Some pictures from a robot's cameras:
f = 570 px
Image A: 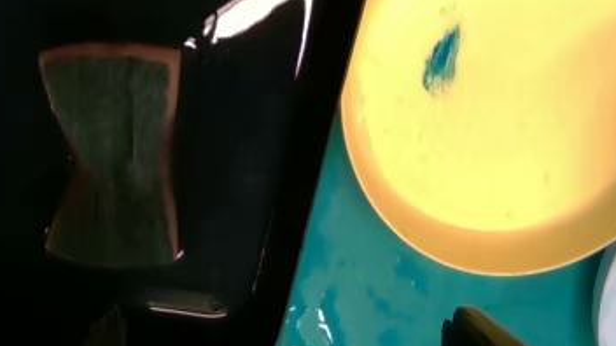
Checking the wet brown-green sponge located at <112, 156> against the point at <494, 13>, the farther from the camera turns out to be the point at <494, 13>.
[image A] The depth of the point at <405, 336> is 12.3 inches.
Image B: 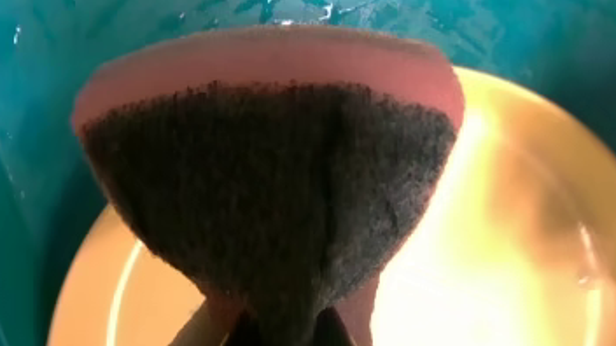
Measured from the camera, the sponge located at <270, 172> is 3.1 inches away.
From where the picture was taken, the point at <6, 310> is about 6.2 inches away.
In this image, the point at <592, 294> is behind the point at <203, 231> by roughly 4.5 inches.
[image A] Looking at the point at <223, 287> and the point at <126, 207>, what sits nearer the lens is the point at <126, 207>.
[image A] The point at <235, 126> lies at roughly 10.1 inches from the camera.
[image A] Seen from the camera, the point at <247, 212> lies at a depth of 10.6 inches.
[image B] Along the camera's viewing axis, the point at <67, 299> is 6.4 inches out.
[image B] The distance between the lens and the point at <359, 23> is 6.6 inches.
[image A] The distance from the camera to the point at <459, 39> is 10.4 inches.
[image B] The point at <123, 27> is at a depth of 6.2 inches.
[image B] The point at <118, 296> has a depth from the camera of 6.7 inches.
